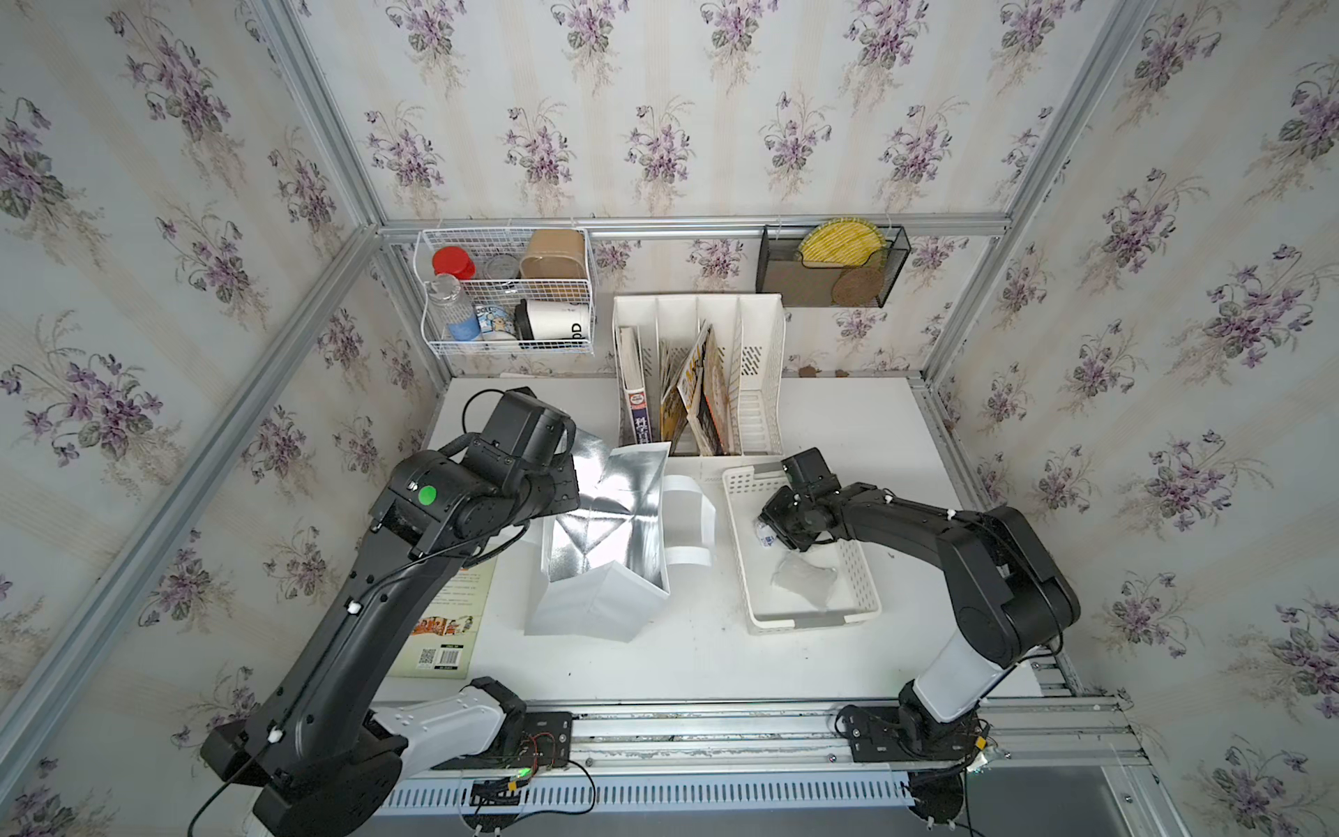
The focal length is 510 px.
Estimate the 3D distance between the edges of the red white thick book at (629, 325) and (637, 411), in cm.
19.1
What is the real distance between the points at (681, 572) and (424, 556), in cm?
59.4
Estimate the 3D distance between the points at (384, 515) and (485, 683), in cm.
39.3
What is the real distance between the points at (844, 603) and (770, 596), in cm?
12.7
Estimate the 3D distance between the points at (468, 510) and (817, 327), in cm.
97.2
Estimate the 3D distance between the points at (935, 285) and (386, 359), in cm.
115.4
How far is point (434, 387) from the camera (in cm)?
122.9
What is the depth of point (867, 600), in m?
0.829
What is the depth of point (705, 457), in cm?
97.8
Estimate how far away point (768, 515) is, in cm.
85.7
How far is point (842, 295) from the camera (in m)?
1.006
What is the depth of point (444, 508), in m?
0.383
